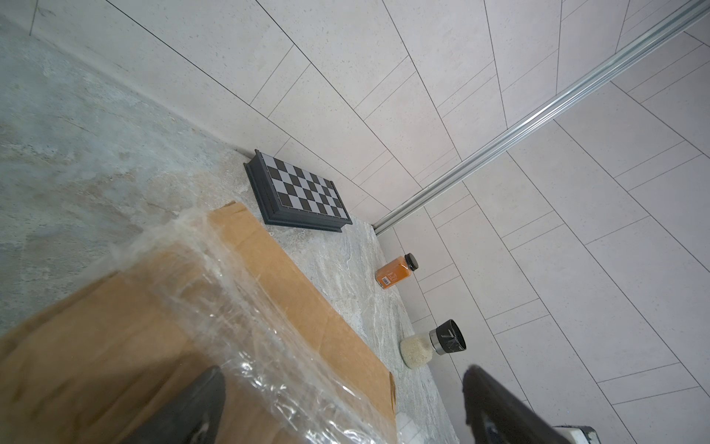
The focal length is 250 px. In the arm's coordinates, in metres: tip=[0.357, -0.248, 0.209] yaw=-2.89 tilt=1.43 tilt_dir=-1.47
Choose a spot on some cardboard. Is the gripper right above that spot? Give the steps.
Cardboard: at (102, 358)
Where the gripper would land: (272, 411)
Error right in the image ≈ -0.067 m
Error up in the image ≈ -0.003 m
Image right, in the arm's axes = (cos(yaw), sin(yaw)) = (cos(-2.89), sin(-2.89)) = (-0.969, -0.249)
Image up, in the arm's axes = (-sin(yaw), cos(yaw)) = (0.249, -0.969)
Move = error right × image right + error up × image up = -0.067 × (-0.969, -0.249) + (-0.003) × (0.249, -0.969) = (0.064, 0.020) m
Goal = tip + move = (0.357, -0.248) + (0.064, 0.020) = (0.421, -0.228) m
Distance to move = √(0.064² + 0.020²) = 0.067 m
Lined up (within 0.02 m)? 0.067 ≥ 0.02, so no
